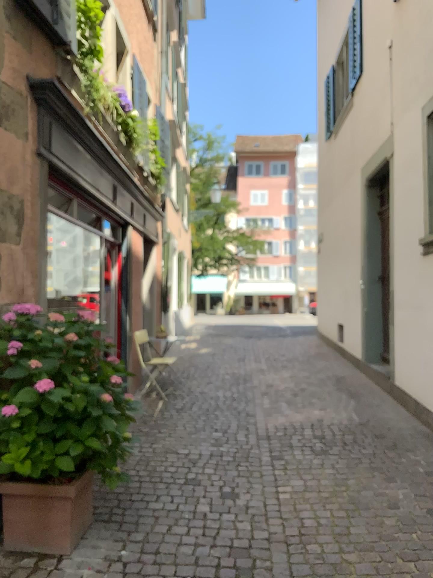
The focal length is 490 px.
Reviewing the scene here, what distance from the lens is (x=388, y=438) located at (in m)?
4.42

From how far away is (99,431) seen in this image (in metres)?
2.68

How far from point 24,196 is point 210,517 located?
227cm

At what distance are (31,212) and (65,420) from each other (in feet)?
4.13

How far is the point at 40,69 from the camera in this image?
331cm

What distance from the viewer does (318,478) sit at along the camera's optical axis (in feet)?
11.8

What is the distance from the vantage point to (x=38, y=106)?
313 cm

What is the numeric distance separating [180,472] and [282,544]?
1146 mm

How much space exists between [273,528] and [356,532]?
1.59ft

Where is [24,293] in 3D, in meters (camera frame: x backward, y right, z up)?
(-2.94, -1.16, -0.04)

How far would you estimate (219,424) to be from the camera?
16.1ft

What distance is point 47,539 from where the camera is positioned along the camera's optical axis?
2.61m

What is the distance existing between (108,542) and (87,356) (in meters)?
1.06

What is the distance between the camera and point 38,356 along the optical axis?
260 cm

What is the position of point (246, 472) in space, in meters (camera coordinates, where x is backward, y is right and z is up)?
(-3.75, 0.22, -1.42)

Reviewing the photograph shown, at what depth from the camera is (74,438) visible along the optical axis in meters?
2.55

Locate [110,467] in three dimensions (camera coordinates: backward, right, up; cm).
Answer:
(-270, -59, -100)
